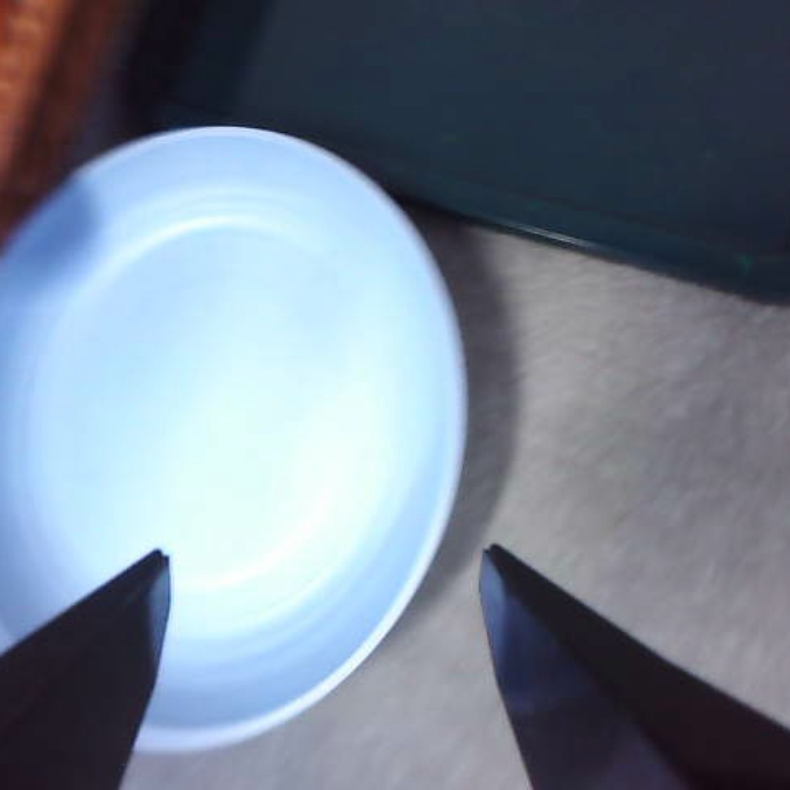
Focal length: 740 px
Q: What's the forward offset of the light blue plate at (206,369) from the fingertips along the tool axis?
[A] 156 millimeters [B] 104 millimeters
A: A
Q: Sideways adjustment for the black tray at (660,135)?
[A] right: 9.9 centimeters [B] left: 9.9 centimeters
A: A
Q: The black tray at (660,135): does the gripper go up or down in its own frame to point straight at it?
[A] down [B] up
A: B
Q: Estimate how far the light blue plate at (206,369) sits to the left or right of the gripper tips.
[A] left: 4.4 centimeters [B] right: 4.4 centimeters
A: A
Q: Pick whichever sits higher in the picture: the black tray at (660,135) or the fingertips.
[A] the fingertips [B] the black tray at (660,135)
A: B
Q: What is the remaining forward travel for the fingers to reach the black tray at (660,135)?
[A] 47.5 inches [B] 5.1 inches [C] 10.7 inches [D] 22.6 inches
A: B
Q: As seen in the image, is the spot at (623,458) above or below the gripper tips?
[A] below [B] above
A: B
